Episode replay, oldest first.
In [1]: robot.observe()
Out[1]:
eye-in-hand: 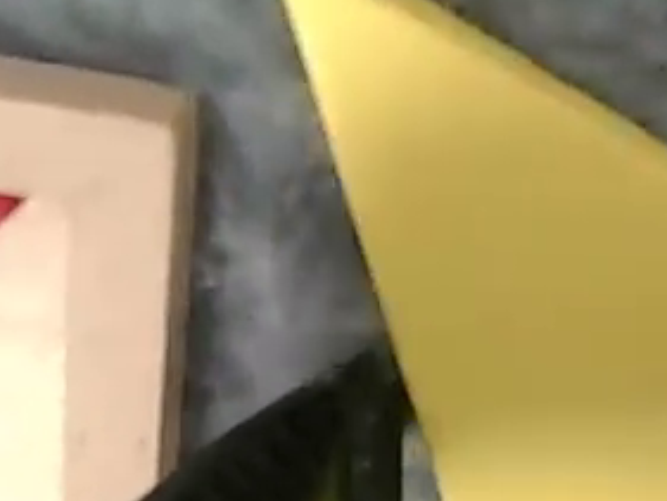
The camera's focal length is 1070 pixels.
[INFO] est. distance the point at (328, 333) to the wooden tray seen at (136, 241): 2 cm
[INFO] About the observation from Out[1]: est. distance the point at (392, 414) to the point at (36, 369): 4 cm
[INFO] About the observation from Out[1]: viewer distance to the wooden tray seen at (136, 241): 10 cm
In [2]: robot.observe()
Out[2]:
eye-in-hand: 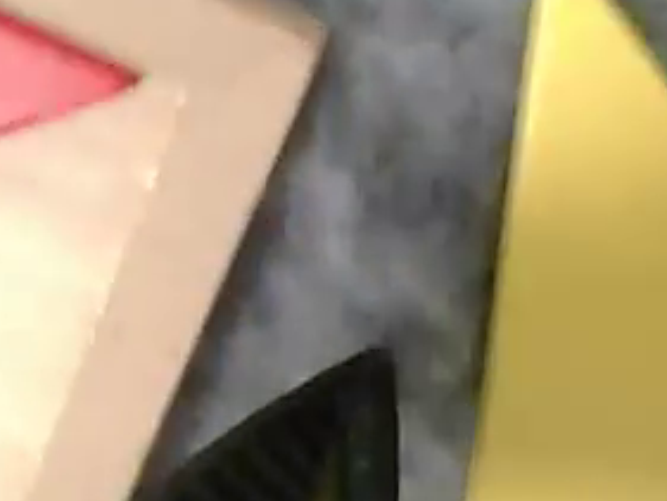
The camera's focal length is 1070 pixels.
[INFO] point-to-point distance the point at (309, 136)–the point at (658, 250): 4 cm
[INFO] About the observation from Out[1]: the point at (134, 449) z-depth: 11 cm
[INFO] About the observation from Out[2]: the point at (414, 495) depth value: 13 cm
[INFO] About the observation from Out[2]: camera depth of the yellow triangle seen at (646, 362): 10 cm
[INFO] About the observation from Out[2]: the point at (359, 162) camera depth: 11 cm
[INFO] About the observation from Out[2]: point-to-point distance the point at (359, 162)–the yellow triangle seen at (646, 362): 4 cm
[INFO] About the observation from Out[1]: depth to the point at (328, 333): 11 cm
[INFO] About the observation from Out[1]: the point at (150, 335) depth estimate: 10 cm
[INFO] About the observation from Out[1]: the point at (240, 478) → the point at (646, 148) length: 5 cm
